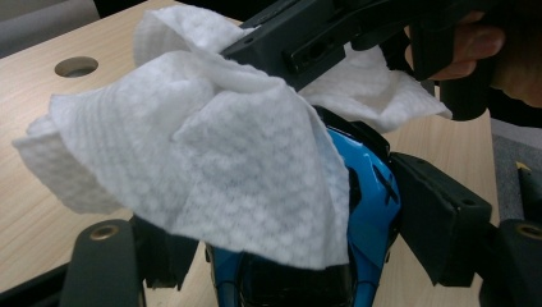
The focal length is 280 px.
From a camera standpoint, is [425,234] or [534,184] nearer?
[425,234]

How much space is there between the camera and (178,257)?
6.9 cm

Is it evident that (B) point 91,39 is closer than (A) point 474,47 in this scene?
No

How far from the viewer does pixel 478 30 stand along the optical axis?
4.53 inches

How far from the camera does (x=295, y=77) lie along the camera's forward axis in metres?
0.086

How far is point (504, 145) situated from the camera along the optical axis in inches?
58.17

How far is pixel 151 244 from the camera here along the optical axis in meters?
0.065

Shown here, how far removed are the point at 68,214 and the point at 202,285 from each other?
0.420 ft

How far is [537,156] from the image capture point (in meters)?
1.444

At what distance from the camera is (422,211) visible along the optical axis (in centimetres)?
7.1

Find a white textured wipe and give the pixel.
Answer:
(211,159)

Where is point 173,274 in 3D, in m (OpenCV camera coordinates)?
(-0.023, 0.029, 0.067)

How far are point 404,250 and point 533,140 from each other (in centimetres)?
188.1

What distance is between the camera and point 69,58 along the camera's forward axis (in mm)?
367

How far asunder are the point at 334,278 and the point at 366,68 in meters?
0.078

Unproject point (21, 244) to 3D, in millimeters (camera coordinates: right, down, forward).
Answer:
(-187, 69, 207)

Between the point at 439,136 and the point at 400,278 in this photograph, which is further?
the point at 439,136
